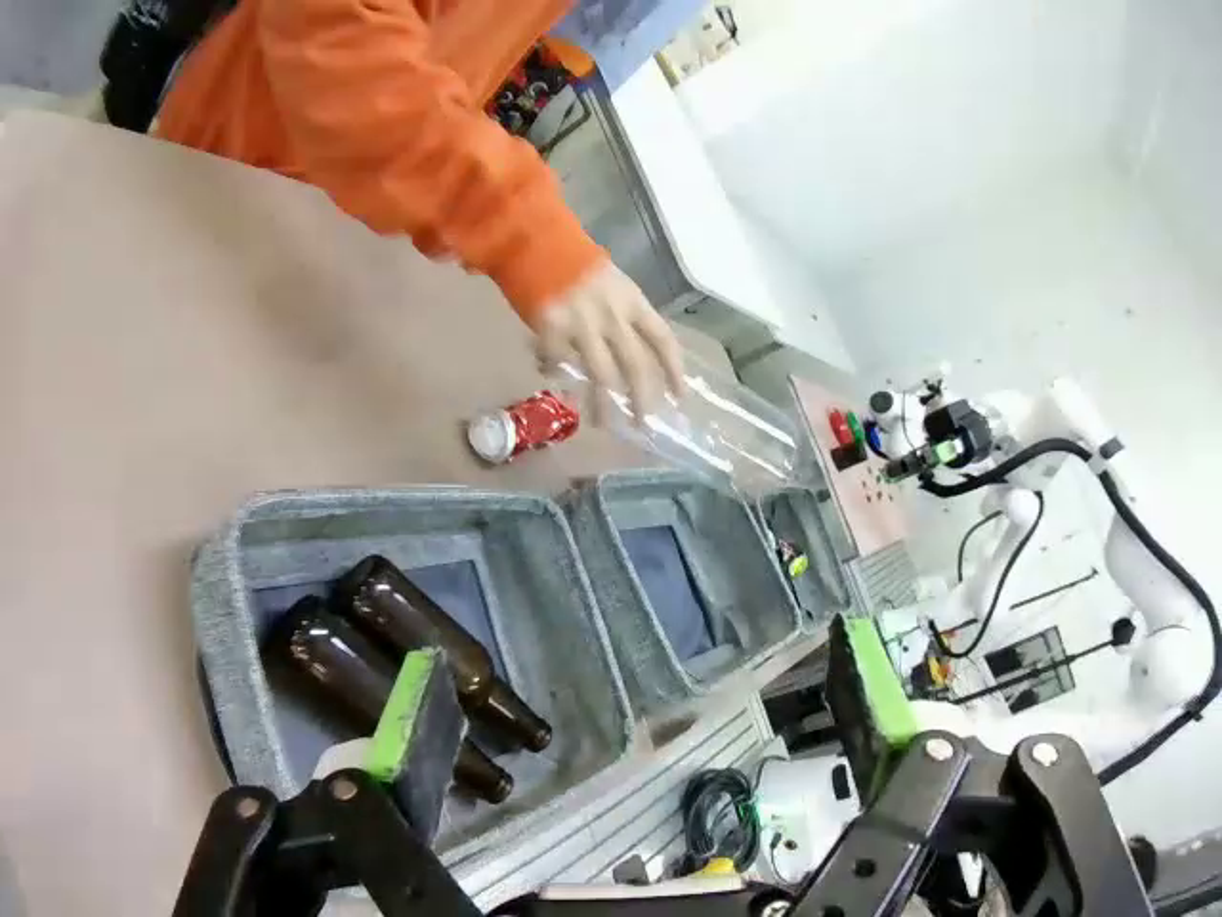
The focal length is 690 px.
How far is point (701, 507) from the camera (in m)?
0.846
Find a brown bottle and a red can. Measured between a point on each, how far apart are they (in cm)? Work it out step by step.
Brown bottle: at (375, 593), depth ≈ 41.1 cm
Red can: at (541, 421), depth ≈ 64.9 cm
Gap across the image ≈ 14.7 cm
Depth gap = 64.9 − 41.1 = 23.8 cm
Straight-line distance = √(gap across the image² + depth gap²) = √(14.7² + 23.8²) = 28.0 cm
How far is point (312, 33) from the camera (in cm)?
38.4
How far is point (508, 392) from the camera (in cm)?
69.9
